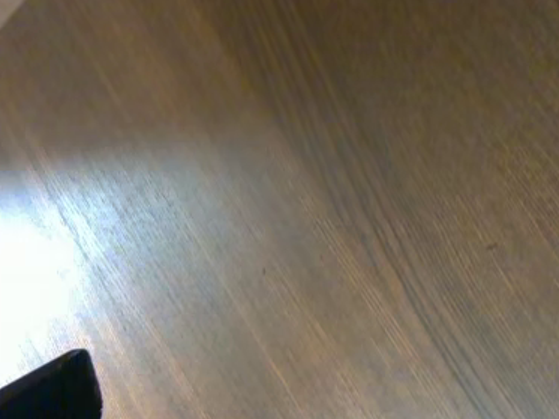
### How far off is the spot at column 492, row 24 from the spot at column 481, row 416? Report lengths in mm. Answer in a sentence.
Measured point to point, the spot at column 481, row 416 and the spot at column 492, row 24 are 238 mm apart.

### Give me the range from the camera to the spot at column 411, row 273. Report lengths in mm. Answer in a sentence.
The estimated depth of the spot at column 411, row 273 from the camera is 301 mm.

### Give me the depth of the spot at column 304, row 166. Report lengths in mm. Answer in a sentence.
Along the camera's viewing axis, the spot at column 304, row 166 is 328 mm out.

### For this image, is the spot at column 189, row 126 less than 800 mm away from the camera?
yes

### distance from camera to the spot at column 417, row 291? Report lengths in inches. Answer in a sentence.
The spot at column 417, row 291 sits 11.8 in from the camera.

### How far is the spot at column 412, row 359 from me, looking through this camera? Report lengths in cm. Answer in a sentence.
From where the picture was taken, the spot at column 412, row 359 is about 30.5 cm away.

